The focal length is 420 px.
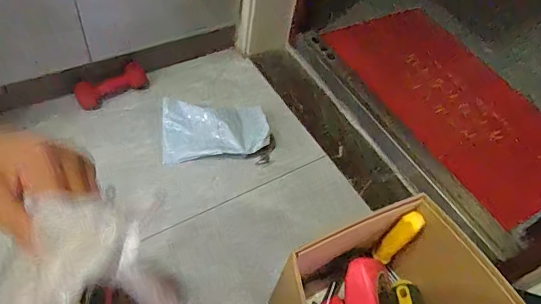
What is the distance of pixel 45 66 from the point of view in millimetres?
932

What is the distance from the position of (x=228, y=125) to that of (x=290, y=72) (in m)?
0.332

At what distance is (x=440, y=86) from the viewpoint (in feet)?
4.489

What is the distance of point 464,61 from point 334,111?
439 mm

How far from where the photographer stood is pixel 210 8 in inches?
45.21

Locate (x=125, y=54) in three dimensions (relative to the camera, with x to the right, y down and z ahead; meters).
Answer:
(-0.391, -0.263, 1.137)

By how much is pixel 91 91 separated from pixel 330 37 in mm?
845

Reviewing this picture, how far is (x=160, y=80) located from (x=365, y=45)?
2.393 ft

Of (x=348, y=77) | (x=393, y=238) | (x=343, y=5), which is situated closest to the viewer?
(x=393, y=238)

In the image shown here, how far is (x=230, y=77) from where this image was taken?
1.300 meters

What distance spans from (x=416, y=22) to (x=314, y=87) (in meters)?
0.424

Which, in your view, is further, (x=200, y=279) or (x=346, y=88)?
(x=346, y=88)

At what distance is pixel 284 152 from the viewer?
1.126 metres

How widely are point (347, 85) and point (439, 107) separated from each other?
355 millimetres

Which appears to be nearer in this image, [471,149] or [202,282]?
[202,282]

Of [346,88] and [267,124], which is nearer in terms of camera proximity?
[267,124]

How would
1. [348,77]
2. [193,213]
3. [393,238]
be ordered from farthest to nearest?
[348,77] > [193,213] > [393,238]

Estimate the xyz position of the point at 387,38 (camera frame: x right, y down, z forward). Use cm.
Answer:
(40.5, -39.2, 145.7)

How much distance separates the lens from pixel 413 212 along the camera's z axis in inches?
14.31

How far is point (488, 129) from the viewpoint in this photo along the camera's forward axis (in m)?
1.273

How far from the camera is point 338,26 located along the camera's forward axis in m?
1.454

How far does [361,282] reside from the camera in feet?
1.249

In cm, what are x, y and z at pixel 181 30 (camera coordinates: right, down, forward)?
(-25.2, -34.6, 119.3)
